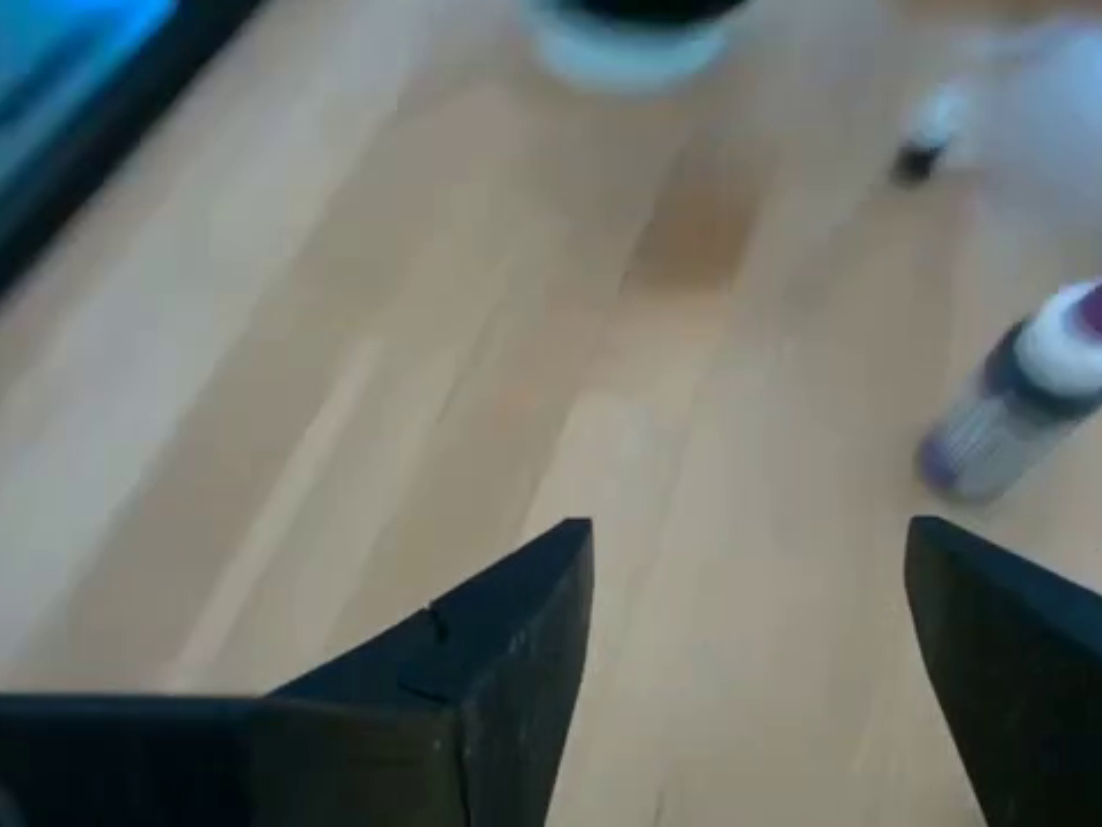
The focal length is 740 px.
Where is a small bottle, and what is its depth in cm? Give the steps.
Pixel: (1059, 359)
Opposite edges: (1006, 333), (1082, 422)
Apparent size = sqrt((1082 - 1006)**2 + (422 - 333)**2) = 117 px
Actual size ~ 3.4 cm
Distance = focal length * actual size / apparent size = 740 * 3.4 / 117 = 21.5 cm
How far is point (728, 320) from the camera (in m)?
0.319
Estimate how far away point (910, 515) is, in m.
0.282
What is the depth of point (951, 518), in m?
0.282
